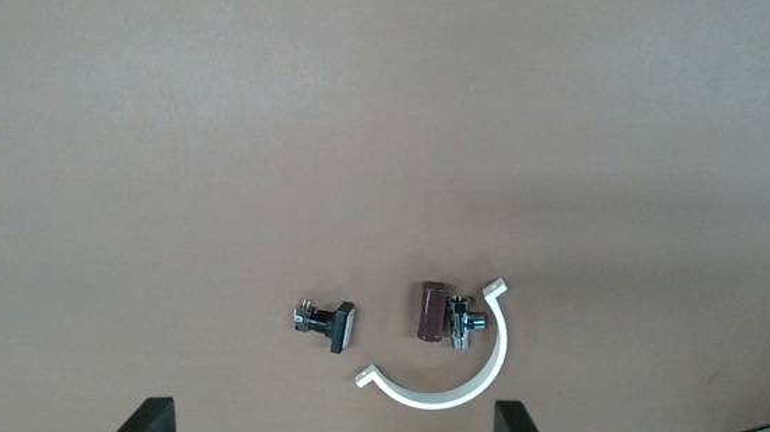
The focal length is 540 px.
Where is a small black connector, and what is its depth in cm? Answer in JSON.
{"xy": [329, 324], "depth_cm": 59.3}
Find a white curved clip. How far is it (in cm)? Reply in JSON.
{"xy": [477, 383], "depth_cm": 60.2}
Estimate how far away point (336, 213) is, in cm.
59.2
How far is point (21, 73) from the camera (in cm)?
57.6
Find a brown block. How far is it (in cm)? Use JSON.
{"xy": [428, 312], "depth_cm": 58.3}
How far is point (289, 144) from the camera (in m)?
0.58
